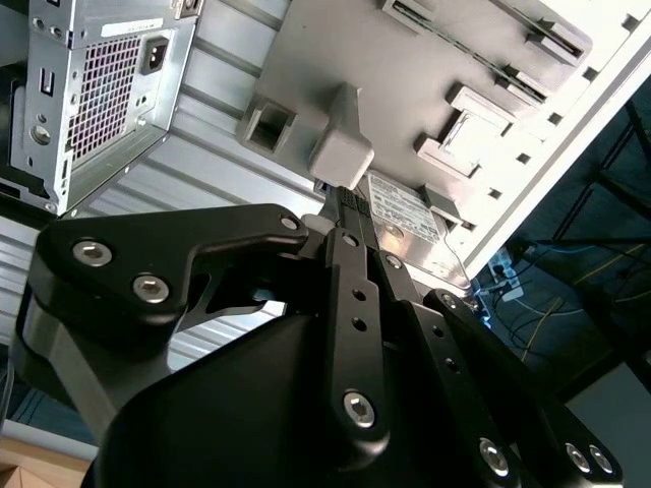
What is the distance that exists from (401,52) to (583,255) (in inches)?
52.18

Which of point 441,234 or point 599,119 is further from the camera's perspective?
point 599,119

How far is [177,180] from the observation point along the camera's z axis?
1.265ft

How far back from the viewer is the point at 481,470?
0.062 m

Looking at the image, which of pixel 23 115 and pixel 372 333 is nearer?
pixel 372 333

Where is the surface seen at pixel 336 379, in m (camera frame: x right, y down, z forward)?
(0.002, 0.023, 0.067)

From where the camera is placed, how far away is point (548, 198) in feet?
4.046

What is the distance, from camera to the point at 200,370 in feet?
0.215

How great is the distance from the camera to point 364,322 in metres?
0.086

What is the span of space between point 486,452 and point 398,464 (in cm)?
1.5

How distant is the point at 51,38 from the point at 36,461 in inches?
43.59

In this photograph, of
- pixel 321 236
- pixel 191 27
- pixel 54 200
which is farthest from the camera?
pixel 191 27

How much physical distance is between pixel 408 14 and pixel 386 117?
81 millimetres

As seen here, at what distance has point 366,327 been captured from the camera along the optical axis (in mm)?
85

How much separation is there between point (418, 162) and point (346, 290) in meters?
0.291

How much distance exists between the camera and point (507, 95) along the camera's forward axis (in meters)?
0.325

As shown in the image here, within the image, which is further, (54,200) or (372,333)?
(54,200)

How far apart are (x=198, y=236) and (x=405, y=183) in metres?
0.306

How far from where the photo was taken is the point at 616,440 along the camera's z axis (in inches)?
59.71

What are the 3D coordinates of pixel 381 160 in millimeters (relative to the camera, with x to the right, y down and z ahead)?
(52, -74, 361)

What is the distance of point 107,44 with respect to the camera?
0.734 ft

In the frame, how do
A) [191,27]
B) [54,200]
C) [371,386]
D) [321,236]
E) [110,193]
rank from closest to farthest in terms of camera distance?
[371,386] < [321,236] < [54,200] < [191,27] < [110,193]

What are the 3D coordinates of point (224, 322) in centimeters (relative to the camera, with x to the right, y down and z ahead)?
(-12.0, 9.7, 48.2)
